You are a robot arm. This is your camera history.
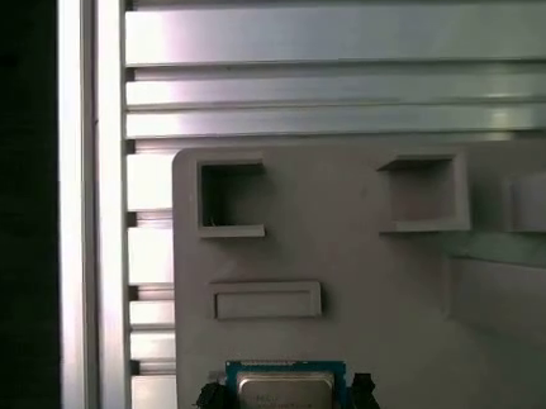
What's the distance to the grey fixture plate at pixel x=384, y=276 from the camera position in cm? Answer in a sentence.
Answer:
I'd estimate 26.9 centimetres.
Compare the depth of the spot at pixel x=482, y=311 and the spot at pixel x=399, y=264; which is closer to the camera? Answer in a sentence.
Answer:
The spot at pixel x=482, y=311 is closest.
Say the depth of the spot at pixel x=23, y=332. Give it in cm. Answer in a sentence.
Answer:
It's 108.6 centimetres away.
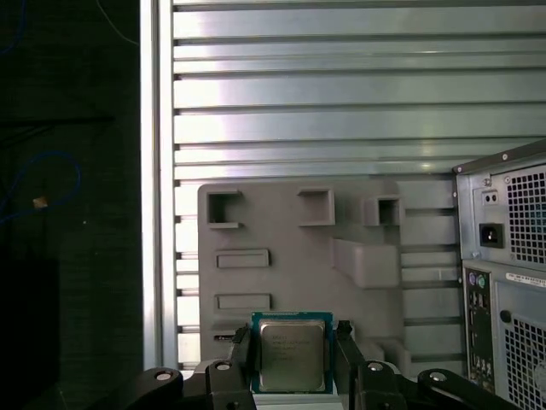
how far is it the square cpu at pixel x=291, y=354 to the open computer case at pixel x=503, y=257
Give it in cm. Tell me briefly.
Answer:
Around 27.0 centimetres.
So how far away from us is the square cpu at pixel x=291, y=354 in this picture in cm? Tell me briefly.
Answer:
15.1 centimetres or so.
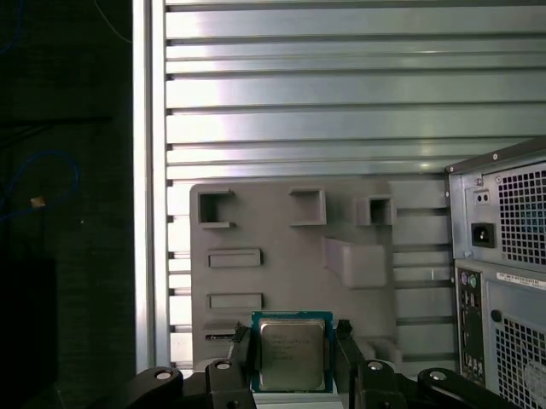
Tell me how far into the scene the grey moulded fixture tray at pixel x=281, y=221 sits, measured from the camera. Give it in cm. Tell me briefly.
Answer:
Somewhere near 36.7 centimetres.
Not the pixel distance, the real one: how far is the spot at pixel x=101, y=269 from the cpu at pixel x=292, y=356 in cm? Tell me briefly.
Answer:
Around 124.0 centimetres.
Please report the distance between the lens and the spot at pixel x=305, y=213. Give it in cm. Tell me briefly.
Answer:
Roughly 36.7 centimetres from the viewpoint.
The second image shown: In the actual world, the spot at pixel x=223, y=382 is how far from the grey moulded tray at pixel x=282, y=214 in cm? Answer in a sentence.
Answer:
My estimate is 27.3 centimetres.
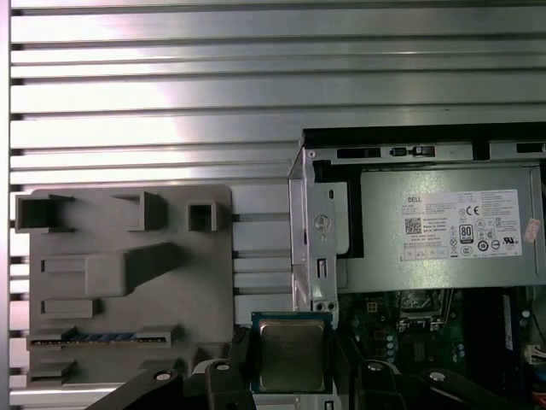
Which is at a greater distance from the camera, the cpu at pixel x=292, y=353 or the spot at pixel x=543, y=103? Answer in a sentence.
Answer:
That would be the spot at pixel x=543, y=103.
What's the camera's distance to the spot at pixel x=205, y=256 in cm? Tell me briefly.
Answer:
Close to 36.5 centimetres.
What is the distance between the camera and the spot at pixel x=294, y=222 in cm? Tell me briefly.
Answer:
Around 36.3 centimetres.
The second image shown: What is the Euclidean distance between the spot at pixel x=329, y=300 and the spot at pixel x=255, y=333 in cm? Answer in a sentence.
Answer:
They're about 22.5 centimetres apart.
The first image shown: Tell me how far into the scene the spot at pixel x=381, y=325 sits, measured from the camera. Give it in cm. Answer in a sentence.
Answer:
It's about 26.7 centimetres away.
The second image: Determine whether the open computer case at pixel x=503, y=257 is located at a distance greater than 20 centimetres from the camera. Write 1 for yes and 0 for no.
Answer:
1
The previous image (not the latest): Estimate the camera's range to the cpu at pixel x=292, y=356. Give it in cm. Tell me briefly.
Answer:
Roughly 15.1 centimetres.
